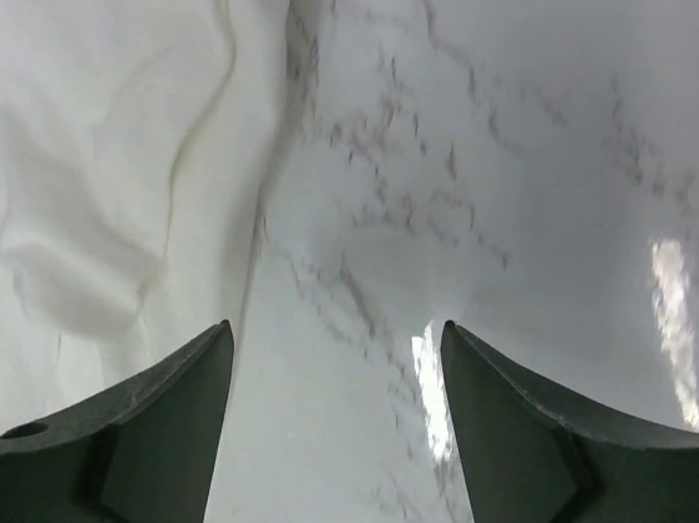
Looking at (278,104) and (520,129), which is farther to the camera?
(278,104)

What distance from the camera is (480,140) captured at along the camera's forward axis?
0.146 meters

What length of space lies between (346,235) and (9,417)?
0.262 meters

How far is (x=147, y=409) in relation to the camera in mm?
85

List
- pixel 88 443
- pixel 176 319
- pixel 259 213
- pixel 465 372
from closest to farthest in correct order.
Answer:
pixel 88 443, pixel 465 372, pixel 259 213, pixel 176 319

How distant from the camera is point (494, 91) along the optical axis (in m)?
0.142

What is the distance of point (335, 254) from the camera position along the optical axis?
6.88 inches

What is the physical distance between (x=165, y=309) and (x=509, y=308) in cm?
14.6

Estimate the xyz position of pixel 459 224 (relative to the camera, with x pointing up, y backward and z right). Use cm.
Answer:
(1.2, -15.4, 3.4)

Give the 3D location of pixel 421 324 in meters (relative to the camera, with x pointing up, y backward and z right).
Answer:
(-0.022, -0.167, 0.024)

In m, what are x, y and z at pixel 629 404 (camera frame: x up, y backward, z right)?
(-0.043, -0.145, 0.083)

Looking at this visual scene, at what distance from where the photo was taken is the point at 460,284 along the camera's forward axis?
158mm

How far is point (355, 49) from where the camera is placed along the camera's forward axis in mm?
156

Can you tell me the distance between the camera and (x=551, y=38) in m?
0.133

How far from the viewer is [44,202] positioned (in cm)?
23.4

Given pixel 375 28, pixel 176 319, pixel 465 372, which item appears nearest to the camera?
pixel 465 372

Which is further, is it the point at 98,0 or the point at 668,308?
the point at 98,0

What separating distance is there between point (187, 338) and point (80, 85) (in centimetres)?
11.8

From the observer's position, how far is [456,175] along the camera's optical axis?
0.151 m

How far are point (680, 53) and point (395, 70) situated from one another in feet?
0.245

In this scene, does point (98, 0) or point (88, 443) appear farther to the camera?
point (98, 0)

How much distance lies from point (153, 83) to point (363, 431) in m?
0.159

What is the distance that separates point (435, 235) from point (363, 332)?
4.4 cm
